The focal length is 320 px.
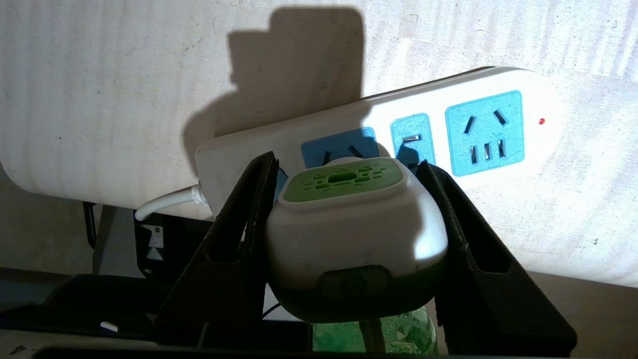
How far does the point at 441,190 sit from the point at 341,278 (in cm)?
4.4

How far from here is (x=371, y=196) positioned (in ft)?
0.28

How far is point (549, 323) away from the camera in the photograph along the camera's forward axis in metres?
0.06

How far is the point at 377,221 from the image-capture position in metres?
0.08

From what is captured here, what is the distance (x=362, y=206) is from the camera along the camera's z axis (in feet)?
0.28

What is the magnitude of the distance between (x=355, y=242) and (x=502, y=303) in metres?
0.04

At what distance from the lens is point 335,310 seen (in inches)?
3.28

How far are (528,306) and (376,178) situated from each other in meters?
0.05

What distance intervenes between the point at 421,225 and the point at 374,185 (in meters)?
0.02

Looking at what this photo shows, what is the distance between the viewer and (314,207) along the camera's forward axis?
0.09m

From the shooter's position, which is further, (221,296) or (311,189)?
(311,189)

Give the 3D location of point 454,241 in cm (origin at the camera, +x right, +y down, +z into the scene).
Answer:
(3.7, 1.7, 8.7)

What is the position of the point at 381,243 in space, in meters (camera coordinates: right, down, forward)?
(0.016, 0.016, 0.081)

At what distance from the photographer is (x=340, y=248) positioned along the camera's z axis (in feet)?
0.27

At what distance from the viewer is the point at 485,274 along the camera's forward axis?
7.5 cm

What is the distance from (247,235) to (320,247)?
2.1 cm

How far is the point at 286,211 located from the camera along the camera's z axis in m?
0.09

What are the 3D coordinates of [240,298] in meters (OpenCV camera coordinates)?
(-0.017, 0.026, 0.069)
